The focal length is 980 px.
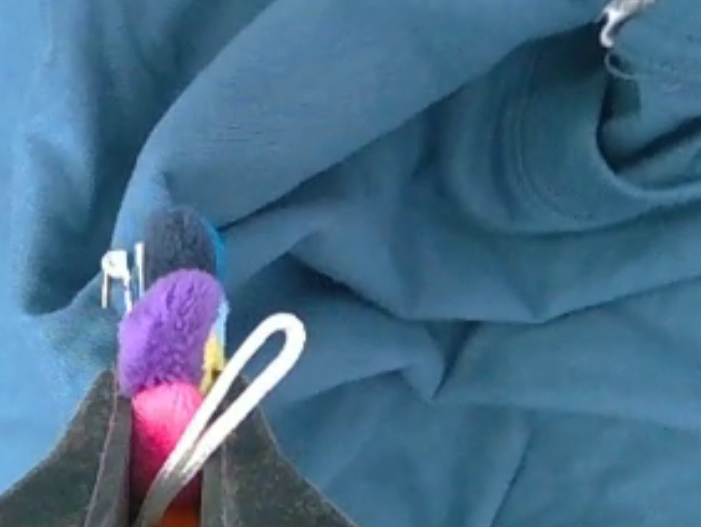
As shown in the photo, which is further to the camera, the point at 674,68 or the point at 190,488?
the point at 674,68

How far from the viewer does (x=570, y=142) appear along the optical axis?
23.4 cm

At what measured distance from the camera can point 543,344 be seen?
259mm

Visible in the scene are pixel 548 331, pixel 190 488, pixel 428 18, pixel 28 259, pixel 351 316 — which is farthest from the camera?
pixel 548 331

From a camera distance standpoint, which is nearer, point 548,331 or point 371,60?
point 371,60

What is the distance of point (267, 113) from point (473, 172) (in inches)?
3.05

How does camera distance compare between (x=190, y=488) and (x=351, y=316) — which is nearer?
(x=190, y=488)

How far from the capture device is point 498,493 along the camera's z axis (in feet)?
0.89

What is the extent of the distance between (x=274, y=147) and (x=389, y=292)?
59mm

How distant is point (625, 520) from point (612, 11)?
127 millimetres

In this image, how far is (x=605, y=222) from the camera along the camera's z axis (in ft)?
0.80

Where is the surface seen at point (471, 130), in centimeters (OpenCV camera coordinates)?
(2.9, -3.3, 24.8)

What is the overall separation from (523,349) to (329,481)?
0.07m

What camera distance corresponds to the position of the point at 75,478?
9.8 cm

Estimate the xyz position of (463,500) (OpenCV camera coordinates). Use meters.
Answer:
(0.030, 0.065, 0.274)

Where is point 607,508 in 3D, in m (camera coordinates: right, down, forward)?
(0.065, 0.063, 0.260)

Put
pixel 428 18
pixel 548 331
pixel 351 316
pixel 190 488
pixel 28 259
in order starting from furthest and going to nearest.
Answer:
pixel 548 331 → pixel 351 316 → pixel 428 18 → pixel 28 259 → pixel 190 488

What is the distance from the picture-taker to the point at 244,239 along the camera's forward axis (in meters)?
0.19

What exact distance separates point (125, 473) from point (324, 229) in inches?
4.59

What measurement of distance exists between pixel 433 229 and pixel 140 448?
0.14 metres

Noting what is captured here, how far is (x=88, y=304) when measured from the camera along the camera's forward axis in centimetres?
15.7

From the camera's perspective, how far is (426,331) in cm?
25.1

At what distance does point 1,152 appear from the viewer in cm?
33.6
